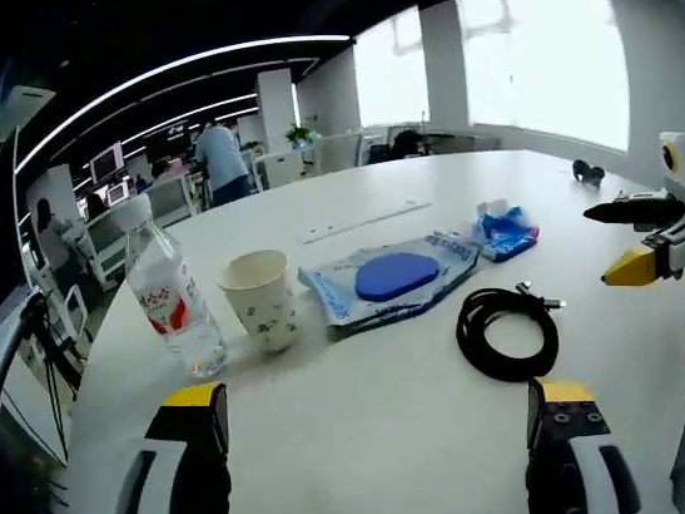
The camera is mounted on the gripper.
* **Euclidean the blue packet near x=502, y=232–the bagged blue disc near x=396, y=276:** 20.5 cm
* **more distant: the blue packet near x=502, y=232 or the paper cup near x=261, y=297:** The blue packet
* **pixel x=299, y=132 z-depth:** 332.3 cm
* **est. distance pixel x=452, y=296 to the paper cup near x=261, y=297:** 20.0 cm
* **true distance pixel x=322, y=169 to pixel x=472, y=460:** 187.6 cm
